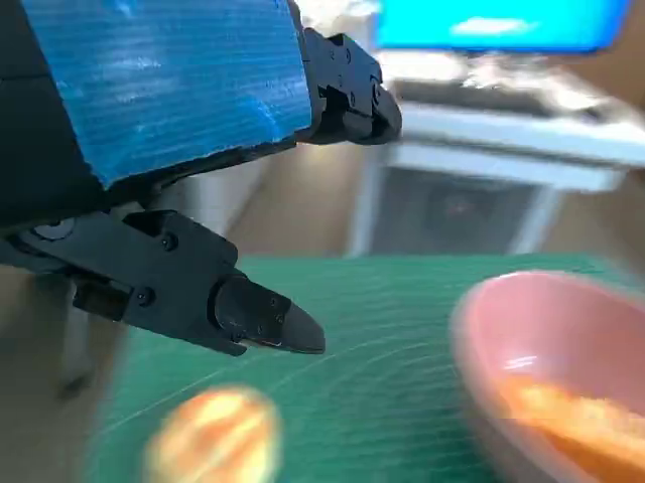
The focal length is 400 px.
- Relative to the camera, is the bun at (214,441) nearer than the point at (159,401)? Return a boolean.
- true
